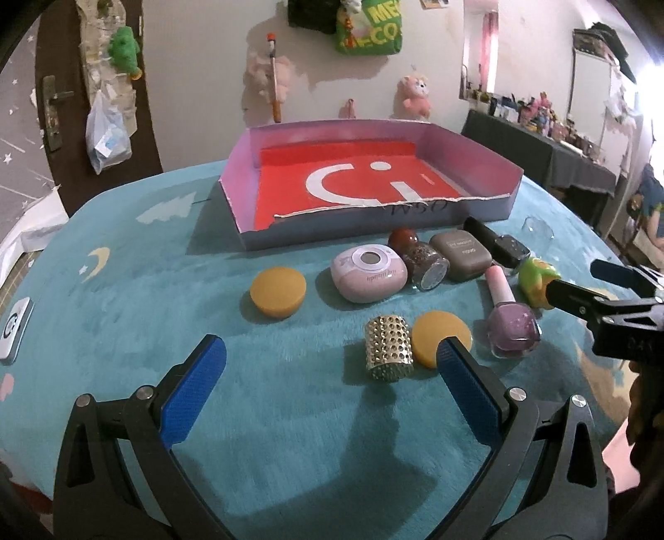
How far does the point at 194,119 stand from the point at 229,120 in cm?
19.0

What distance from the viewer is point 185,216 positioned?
0.268 m

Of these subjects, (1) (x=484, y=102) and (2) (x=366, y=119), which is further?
(1) (x=484, y=102)

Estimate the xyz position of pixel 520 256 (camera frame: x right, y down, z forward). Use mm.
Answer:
(168, -8, 181)

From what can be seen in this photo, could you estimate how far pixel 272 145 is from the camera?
1.153 ft

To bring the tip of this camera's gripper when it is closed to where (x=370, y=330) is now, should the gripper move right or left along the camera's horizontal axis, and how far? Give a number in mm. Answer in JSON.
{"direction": "right", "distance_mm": 22}

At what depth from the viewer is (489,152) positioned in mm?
266

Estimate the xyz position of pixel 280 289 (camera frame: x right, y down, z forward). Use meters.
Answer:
(-0.032, 0.015, 0.163)

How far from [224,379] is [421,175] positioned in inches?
13.54

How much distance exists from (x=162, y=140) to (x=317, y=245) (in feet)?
4.511

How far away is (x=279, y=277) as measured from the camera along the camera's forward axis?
17.0 cm

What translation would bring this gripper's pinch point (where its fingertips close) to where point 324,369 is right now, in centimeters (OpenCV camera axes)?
(-0.3, 2.4, 0.7)

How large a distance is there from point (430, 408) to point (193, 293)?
0.593 feet

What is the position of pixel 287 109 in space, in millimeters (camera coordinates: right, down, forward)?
(-212, -774, 1099)

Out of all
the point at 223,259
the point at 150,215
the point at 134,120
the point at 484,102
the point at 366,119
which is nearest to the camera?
the point at 223,259

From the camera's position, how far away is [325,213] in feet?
0.626

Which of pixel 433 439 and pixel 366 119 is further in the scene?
pixel 366 119

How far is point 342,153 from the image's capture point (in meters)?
0.371

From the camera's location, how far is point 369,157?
0.380 m

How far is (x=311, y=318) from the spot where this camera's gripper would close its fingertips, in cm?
3.6

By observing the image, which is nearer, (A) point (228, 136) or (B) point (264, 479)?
(B) point (264, 479)

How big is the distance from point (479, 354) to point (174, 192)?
0.415m

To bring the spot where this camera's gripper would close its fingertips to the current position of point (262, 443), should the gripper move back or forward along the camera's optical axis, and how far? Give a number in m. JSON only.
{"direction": "back", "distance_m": 0.027}

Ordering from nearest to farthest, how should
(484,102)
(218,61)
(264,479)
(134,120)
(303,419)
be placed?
1. (264,479)
2. (303,419)
3. (134,120)
4. (218,61)
5. (484,102)

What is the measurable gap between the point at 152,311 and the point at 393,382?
0.588 feet

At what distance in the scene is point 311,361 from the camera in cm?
14.1

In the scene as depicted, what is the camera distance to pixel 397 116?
1213mm
